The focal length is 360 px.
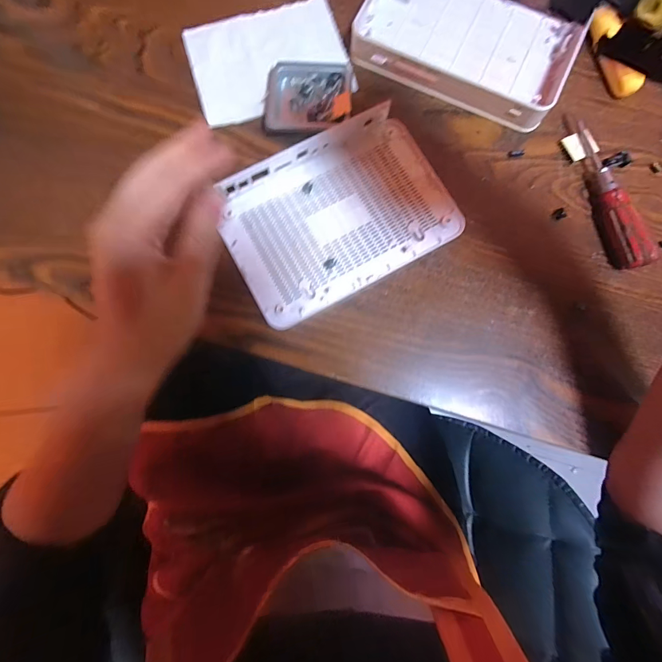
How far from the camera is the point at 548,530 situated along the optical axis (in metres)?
0.471

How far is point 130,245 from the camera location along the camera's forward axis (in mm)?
163

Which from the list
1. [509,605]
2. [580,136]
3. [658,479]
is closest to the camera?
[658,479]

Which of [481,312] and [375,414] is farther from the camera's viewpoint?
[375,414]

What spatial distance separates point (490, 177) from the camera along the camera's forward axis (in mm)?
305

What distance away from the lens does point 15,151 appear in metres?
0.287

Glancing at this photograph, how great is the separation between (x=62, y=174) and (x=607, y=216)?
449 mm

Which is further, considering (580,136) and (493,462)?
(493,462)

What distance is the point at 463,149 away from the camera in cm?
30.8

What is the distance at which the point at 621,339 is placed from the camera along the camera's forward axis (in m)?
0.295

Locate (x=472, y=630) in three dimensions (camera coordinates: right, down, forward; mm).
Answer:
(72, 151, 191)

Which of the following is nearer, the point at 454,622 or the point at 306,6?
the point at 454,622

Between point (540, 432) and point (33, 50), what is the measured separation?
526 millimetres

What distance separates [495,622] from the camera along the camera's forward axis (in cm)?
19.4

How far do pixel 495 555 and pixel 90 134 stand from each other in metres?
0.674

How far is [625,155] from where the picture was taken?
0.990 feet

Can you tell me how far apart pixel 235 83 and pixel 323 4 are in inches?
4.41

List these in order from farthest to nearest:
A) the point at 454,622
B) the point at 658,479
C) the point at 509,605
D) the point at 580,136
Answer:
the point at 509,605, the point at 580,136, the point at 658,479, the point at 454,622

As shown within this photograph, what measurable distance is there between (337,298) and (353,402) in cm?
24.7

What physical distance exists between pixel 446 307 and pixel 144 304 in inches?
8.60

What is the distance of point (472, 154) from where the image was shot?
30.6 centimetres

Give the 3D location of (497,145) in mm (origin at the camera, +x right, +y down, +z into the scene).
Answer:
(144, -162, 309)

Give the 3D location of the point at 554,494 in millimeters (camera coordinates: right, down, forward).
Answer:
(286, 208, 478)
